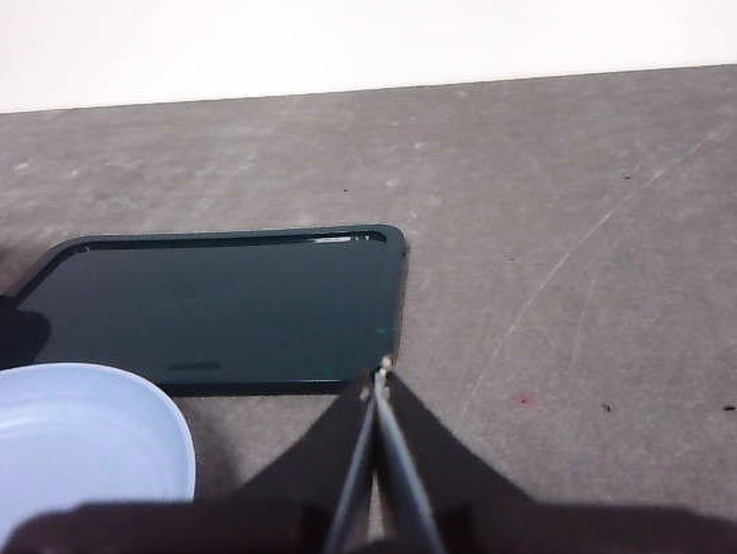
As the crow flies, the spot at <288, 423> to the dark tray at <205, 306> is 4 in.
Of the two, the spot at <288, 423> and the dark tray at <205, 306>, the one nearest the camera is the spot at <288, 423>.
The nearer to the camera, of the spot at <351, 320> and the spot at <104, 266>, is the spot at <351, 320>.
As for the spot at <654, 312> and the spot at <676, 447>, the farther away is the spot at <654, 312>.
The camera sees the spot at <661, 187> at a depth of 17 in.
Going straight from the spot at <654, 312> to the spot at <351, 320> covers 7 in.
